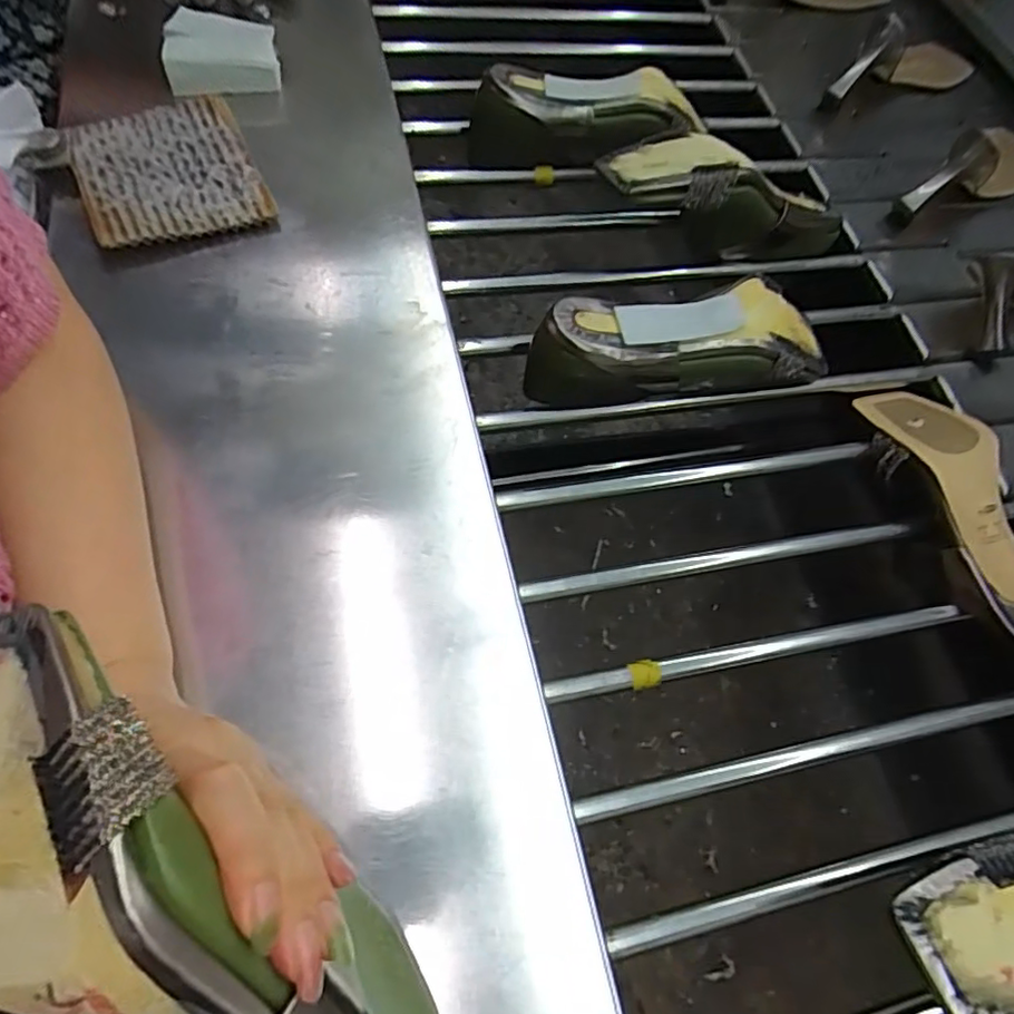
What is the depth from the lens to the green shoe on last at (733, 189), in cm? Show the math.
Edge pixels: (639, 143), (817, 256)
Physical size parallel to the image plane ≈ 17.4 cm
Apparent size = √((817 − 639)² + (256 − 143)²) = 211 px
Focal length ≈ 650 px
Depth = focal length × physical size ÷ apparent size = 650 × 17.4 ÷ 211 = 53.6 cm
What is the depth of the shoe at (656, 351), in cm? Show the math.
Edge pixels: (525, 362), (814, 334)
Physical size parallel to the image plane ≈ 21.1 cm
Apparent size = √((814 − 525)² + (362 − 334)²) = 290 px
Depth = focal length × physical size ÷ apparent size = 650 × 21.1 ÷ 290 = 47.3 cm
